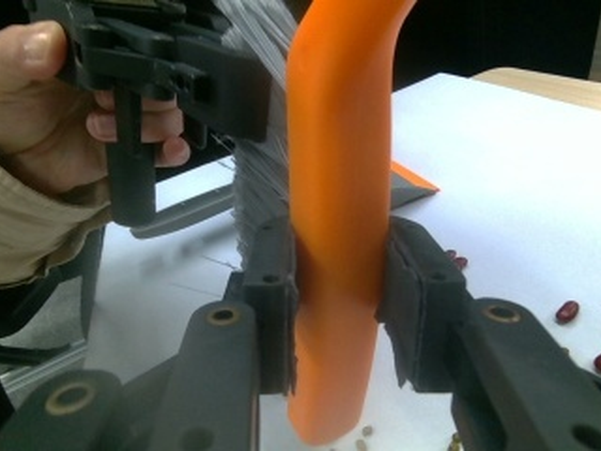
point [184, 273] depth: 34.4 centimeters
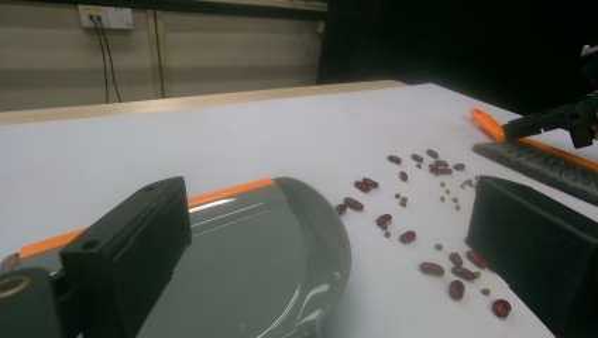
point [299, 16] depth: 130.2 centimeters
